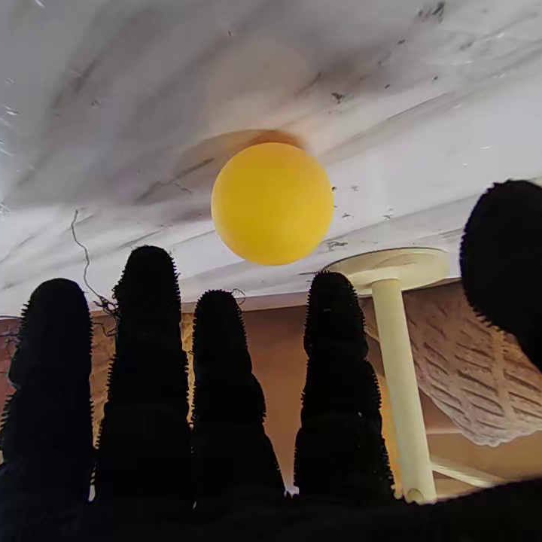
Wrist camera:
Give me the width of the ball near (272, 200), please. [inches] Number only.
1.5
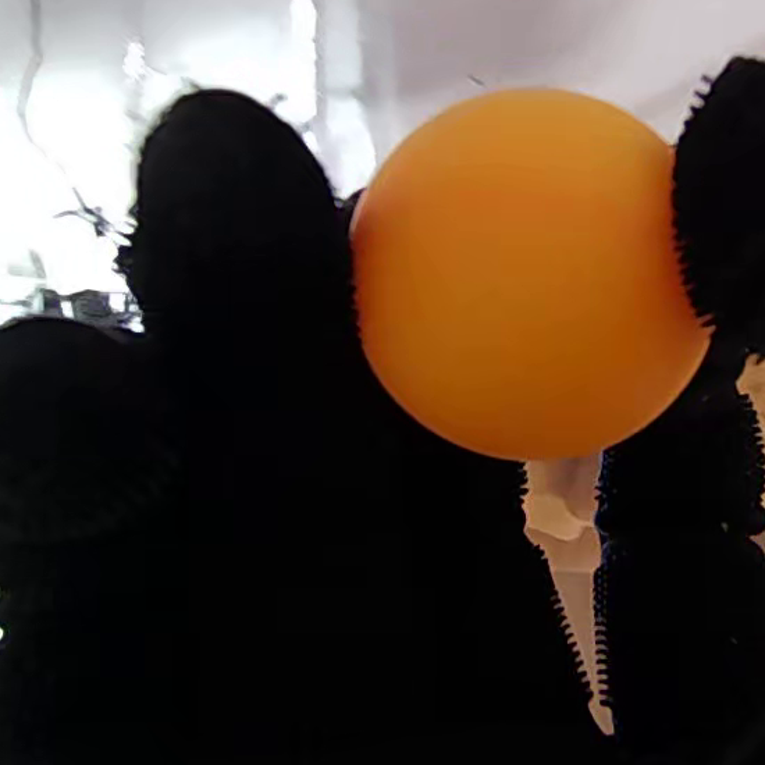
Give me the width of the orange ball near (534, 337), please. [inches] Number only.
1.5
